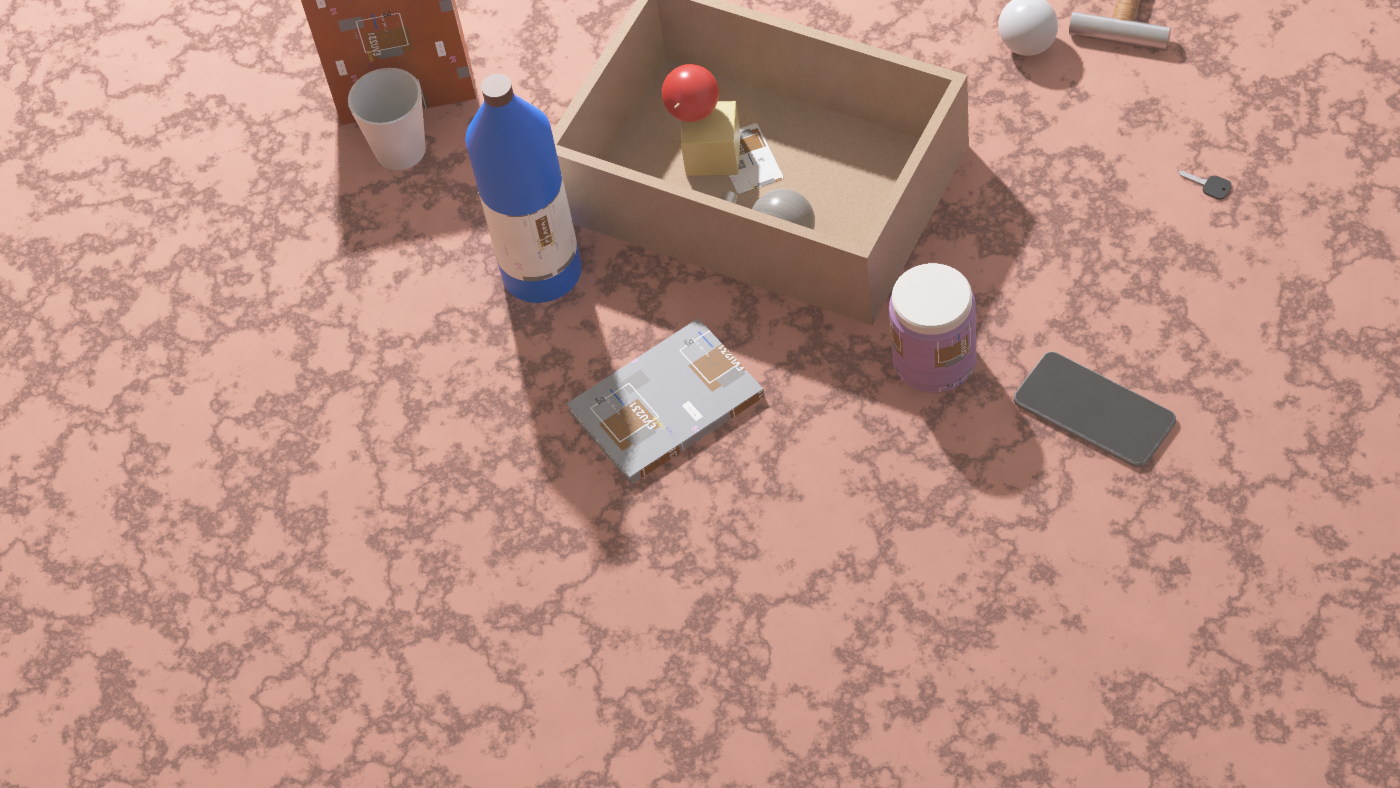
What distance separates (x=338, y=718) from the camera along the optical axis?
2673mm

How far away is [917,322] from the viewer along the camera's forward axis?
2.722m

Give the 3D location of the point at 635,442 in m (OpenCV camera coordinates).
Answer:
(-0.066, 0.050, 2.801)

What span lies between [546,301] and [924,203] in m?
0.419

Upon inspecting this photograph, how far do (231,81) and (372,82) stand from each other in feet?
0.731

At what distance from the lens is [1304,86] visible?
9.812 feet

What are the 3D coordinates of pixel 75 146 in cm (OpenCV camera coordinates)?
(-71.5, -28.3, 311.4)

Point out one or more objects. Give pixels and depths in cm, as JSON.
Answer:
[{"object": "cup", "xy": [390, 116], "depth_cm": 305.8}, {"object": "bottle", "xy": [523, 194], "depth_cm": 277.2}]

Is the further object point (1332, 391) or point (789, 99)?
point (789, 99)

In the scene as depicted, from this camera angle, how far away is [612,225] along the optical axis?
2948mm

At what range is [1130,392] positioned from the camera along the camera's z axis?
109.58 inches

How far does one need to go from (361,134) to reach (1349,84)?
1.102 meters

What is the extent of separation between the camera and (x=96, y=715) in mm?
2701

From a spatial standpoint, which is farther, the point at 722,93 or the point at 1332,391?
the point at 722,93

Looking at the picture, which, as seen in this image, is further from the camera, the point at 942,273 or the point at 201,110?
the point at 201,110

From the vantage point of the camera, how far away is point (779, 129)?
302.5cm

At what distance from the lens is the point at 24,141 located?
3126 millimetres

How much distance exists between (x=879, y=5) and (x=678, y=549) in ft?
2.440
